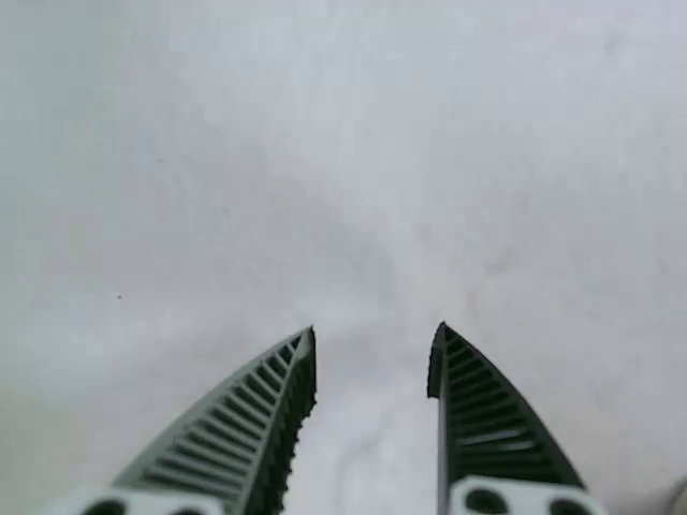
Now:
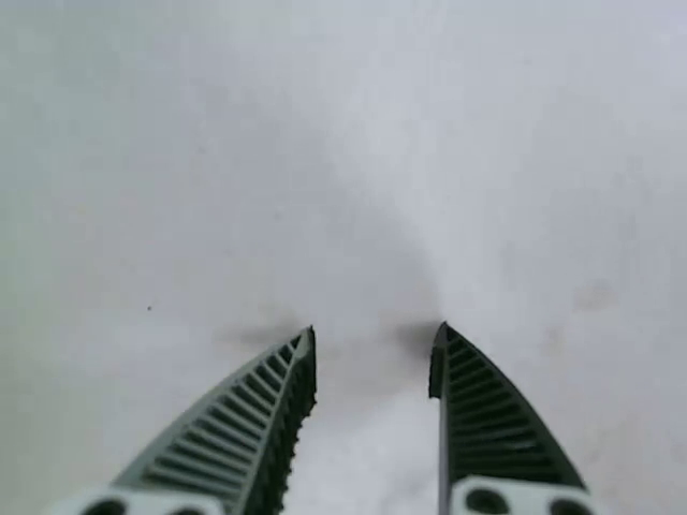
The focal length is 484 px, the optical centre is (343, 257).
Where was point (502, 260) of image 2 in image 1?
[421, 241]
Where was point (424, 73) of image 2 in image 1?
[340, 95]
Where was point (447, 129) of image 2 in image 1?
[363, 137]
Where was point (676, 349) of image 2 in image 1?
[582, 310]
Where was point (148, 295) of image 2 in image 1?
[124, 291]
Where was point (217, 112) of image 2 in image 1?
[178, 135]
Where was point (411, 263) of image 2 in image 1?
[345, 249]
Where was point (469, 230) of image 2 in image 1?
[390, 218]
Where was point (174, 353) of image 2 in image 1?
[147, 342]
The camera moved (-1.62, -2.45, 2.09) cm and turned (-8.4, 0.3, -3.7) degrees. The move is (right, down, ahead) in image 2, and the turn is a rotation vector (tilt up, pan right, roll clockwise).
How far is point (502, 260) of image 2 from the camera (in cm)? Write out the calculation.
Same point in image 1: (421, 241)
Lens distortion: small
Corrected for the turn = (421, 241) rotated by (8.4, -0.3, 3.7) degrees = (423, 174)
Disparity in y = 174 - 260 = -86 px
Pixels from centre = 174 - 257 = -83 px
Depth = (focal length * move down - pixels from centre * move ahead) / disparity = (484 * (-2.45) - (-83) * 2.09) / (-86) = (-1185.8 - (-173.47)) / (-86) = -1012.33 / (-86) = 11.8 cm
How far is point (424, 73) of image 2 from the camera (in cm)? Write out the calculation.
Same point in image 1: (340, 95)
Lens distortion: small
Corrected for the turn = (340, 95) rotated by (8.4, -0.3, 3.7) degrees = (351, 12)
Disparity in x = 351 - 424 = -73 px
Pixels from centre = 351 - 343 = 8 px
Depth = (focal length * move right - pixels from centre * move ahead) / disparity = (484 * (-1.62) - 8 * 2.09) / (-73) = (-784.08 - 16.72) / (-73) = -800.8 / (-73) = 11.0 cm
